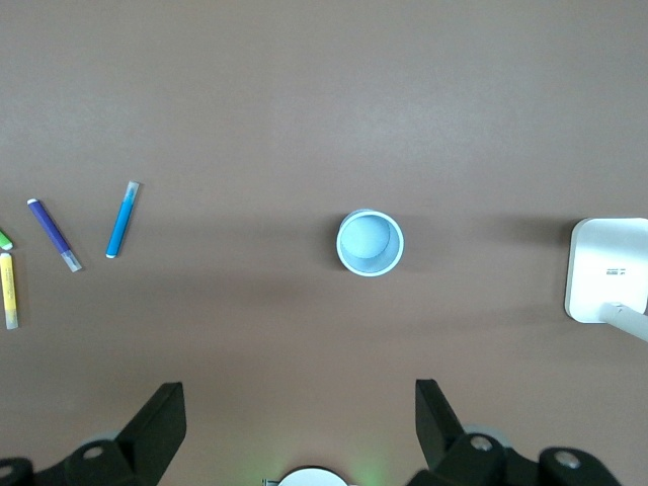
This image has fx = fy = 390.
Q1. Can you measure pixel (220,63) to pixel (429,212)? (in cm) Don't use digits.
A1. Thirty-nine centimetres.

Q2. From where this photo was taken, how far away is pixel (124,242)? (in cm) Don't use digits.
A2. Sixty-four centimetres.

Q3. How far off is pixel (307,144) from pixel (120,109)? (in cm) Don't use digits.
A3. Twenty-nine centimetres.

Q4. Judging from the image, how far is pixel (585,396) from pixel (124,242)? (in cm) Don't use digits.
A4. Eighty-two centimetres.

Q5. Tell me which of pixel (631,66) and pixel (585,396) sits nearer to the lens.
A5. Pixel (631,66).

